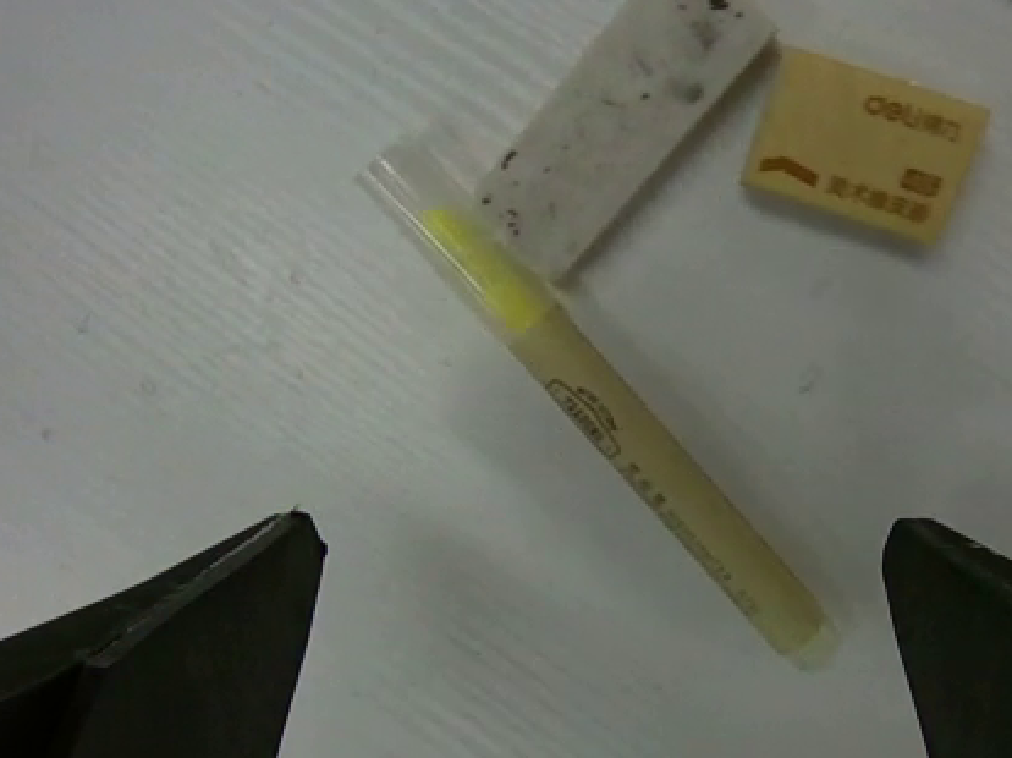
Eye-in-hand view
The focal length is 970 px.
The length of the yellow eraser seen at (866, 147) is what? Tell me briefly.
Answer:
About 3.1 cm, I think.
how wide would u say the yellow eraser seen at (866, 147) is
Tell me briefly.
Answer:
Something like 2.1 cm.
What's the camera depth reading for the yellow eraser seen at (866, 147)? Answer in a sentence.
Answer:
The depth is 14.4 cm.
